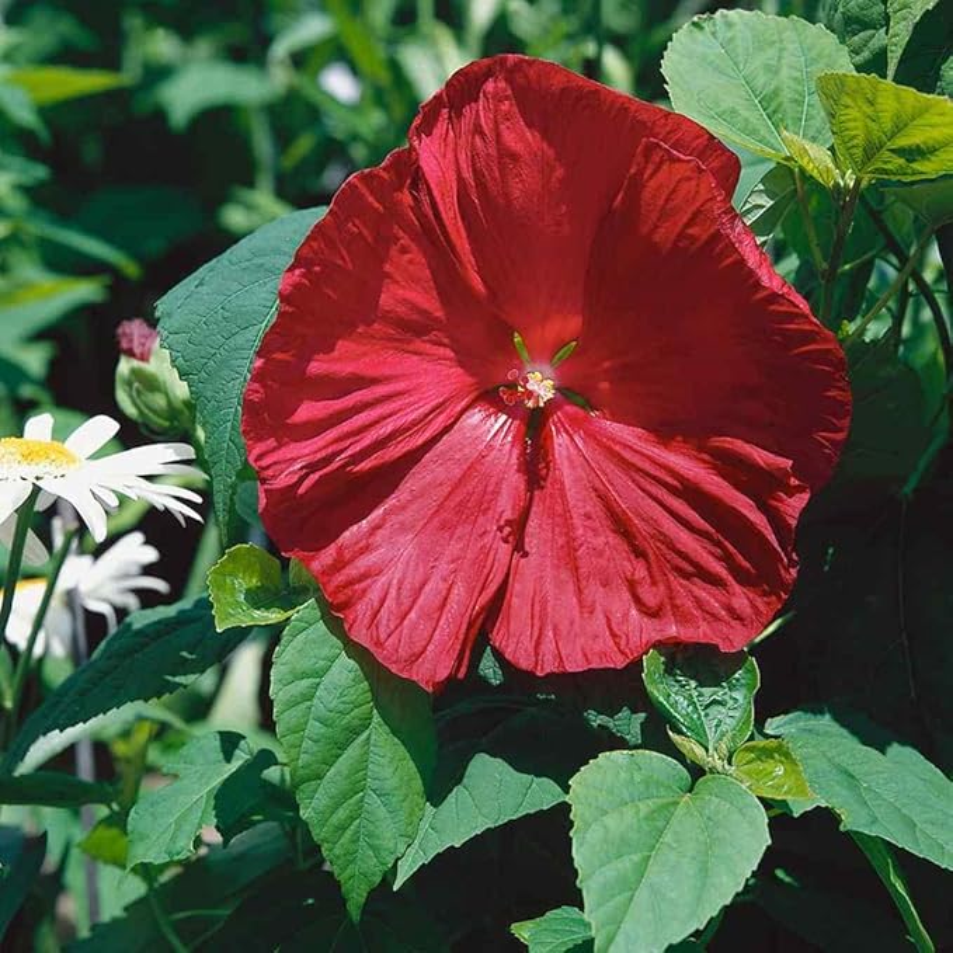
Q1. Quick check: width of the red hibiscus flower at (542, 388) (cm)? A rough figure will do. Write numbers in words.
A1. Twenty-two centimetres

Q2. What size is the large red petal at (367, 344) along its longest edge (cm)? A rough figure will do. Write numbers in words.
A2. Fourteen centimetres

